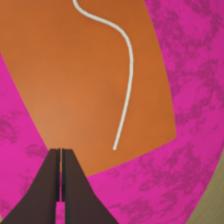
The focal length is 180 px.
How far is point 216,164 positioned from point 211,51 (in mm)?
286

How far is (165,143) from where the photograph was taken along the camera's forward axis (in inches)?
12.73

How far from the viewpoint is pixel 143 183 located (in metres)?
0.351

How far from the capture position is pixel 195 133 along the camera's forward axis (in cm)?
33.9

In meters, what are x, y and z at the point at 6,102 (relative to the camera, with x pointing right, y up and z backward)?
(-0.148, 0.011, -0.221)

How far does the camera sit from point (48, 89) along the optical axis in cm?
23.2

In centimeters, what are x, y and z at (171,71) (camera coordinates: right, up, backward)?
(9.8, 6.0, -27.4)

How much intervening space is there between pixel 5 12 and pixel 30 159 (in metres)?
0.229

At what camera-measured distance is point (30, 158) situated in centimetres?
26.5

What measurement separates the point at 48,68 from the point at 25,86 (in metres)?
0.041

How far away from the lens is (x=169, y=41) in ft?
0.835

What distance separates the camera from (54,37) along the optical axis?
208 millimetres

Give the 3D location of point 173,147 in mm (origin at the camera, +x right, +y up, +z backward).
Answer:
(122, -69, -334)

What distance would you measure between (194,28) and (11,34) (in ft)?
0.935

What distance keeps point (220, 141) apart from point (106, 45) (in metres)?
0.348

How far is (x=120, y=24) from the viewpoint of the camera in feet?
0.740

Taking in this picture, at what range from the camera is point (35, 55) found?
0.688 ft
